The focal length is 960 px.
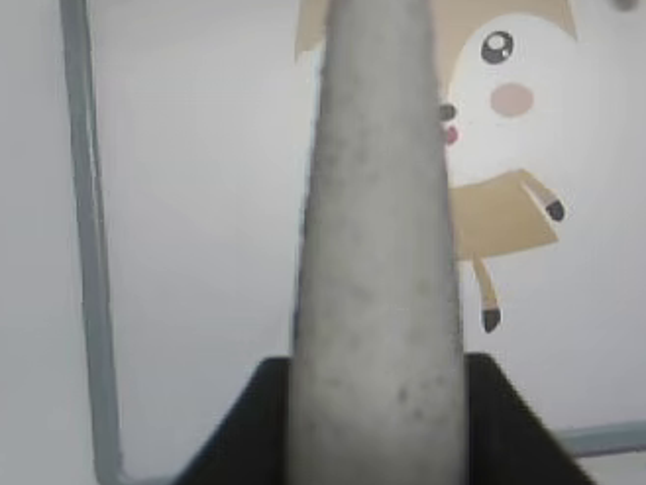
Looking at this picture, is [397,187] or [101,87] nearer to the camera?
[397,187]

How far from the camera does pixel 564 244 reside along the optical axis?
0.968 feet

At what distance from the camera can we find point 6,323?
0.30 metres

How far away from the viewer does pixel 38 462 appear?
29.9cm

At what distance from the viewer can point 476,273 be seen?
0.968ft

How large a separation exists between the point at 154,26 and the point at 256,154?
0.05 metres

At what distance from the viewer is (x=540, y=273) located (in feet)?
0.97

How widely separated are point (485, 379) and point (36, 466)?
22.3 cm

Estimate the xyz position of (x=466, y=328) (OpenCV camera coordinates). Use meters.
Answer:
(0.044, 0.027, 0.294)

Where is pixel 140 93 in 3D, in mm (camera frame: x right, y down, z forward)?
(-56, -46, 303)

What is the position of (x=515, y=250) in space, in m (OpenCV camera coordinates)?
(0.060, 0.002, 0.295)

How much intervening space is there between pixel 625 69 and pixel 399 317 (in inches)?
9.19

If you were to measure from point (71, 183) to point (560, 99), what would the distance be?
15.4 centimetres

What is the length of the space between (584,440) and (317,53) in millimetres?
145

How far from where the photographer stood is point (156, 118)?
30.2 centimetres

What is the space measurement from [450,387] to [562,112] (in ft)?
0.73

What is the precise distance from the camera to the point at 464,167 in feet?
0.98

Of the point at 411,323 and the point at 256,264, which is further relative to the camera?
the point at 256,264

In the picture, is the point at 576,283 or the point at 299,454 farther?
the point at 576,283

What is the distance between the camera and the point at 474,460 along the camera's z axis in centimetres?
9.5

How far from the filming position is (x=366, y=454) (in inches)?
3.45
